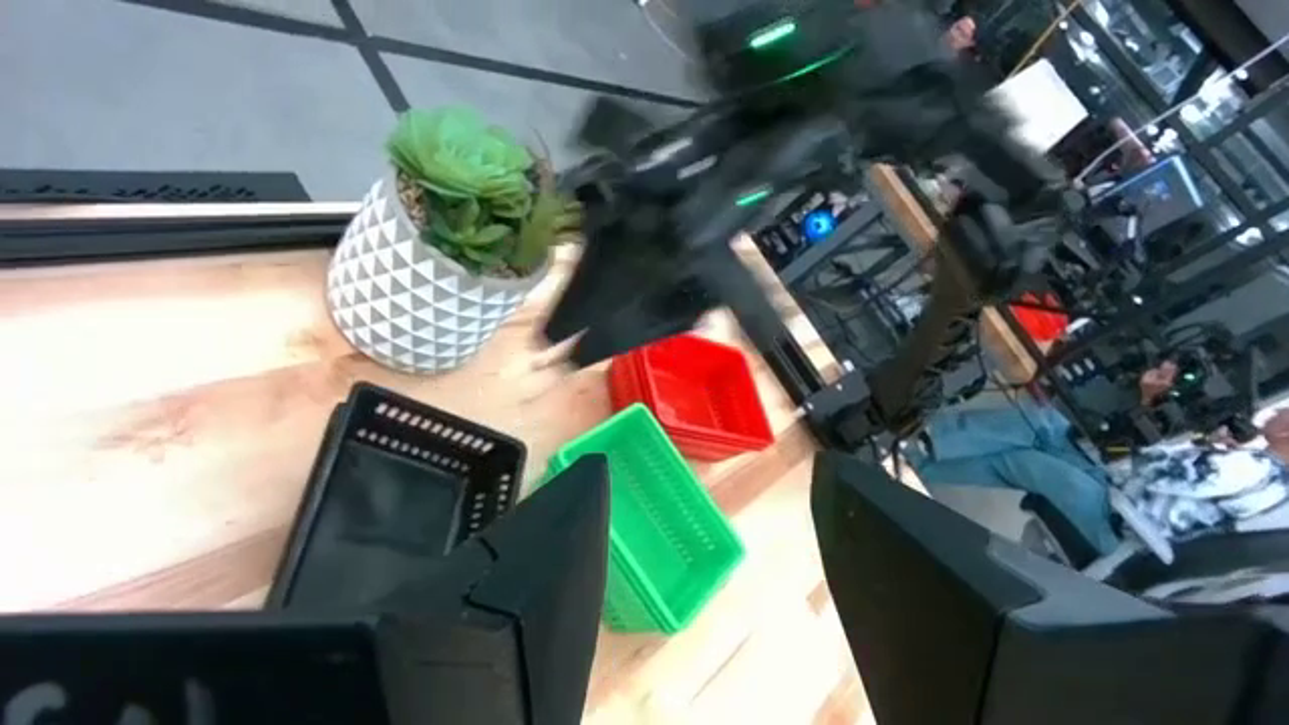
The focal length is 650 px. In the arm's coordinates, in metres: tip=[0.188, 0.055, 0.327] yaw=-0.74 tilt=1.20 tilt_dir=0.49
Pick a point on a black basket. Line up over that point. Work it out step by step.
Black basket: at (413, 476)
Spot straight below the gripper: below the image
Offset right in the image ~ 0.056 m
Offset up in the image ~ 0.185 m
Image right, in the arm's axes = (cos(yaw), sin(yaw)) = (cos(-0.74), sin(-0.74)) = (0.738, -0.674)
Image up, in the arm's axes = (-sin(yaw), cos(yaw)) = (0.674, 0.738)
Move = offset right * image right + offset up * image up = 0.056 * (0.738, -0.674) + 0.185 * (0.674, 0.738) = (0.166, 0.099) m
Target = tip + move = (0.188, 0.055) + (0.166, 0.099) = (0.354, 0.154) m
Length of the move = sqrt(0.166**2 + 0.099**2) = 0.193 m
Already lined up (within 0.02 m)? 0.193 >= 0.02, so no
